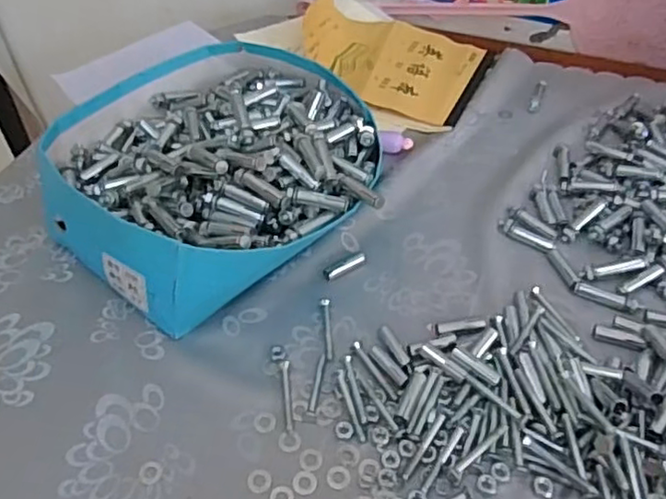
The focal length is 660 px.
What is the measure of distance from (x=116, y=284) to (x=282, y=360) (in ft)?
0.502

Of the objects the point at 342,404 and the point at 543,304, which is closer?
the point at 342,404

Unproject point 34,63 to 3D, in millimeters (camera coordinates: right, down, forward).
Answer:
(-560, -348, 1202)

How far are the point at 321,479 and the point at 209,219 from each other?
0.221 meters

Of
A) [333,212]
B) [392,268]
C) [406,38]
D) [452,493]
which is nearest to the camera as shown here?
[452,493]

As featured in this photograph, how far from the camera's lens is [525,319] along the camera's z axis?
54.2 centimetres

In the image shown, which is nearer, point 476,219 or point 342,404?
point 342,404

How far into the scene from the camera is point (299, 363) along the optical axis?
0.523 m

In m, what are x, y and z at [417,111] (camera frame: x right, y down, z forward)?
(0.094, -0.154, 0.729)

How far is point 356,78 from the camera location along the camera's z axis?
30.75 inches

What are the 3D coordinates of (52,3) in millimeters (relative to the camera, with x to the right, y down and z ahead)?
(-492, -433, 1122)

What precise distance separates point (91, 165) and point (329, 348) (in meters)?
0.284

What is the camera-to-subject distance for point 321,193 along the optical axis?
0.533 metres

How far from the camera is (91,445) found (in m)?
0.478

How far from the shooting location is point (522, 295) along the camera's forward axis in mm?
566

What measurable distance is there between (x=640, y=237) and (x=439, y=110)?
0.834 feet

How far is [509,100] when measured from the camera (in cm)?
76.1

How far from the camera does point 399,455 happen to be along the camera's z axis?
47.1 cm

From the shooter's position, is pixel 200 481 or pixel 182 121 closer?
pixel 200 481

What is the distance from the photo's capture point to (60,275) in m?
0.587

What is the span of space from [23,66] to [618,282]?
3.669 feet

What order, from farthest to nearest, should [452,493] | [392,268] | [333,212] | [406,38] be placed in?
[406,38]
[392,268]
[333,212]
[452,493]

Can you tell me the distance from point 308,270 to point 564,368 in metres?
0.224
